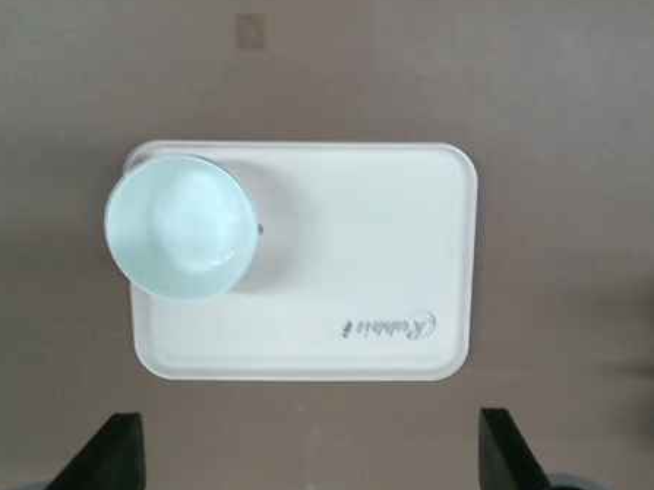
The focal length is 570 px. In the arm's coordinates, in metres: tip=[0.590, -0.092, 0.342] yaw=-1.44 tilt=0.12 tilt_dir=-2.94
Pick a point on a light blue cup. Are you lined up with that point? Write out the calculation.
Light blue cup: at (180, 218)
Spot straight below the gripper: (334, 198)
Offset right in the image: about -0.133 m
Offset up in the image: about -0.012 m
Image right, in the arm's axes = (cos(yaw), sin(yaw)) = (cos(-1.44), sin(-1.44)) = (0.130, -0.991)
Image up, in the arm's axes = (-sin(yaw), cos(yaw)) = (0.991, 0.130)
Move = offset right * image right + offset up * image up = -0.133 * (0.130, -0.991) + (-0.012) * (0.991, 0.130) = (-0.029, 0.130) m
Goal = tip + move = (0.590, -0.092) + (-0.029, 0.130) = (0.561, 0.038) m
Length of the move = sqrt((-0.029)^2 + 0.130^2) = 0.133 m
Lined up (within 0.02 m)? 0.133 >= 0.02, so no
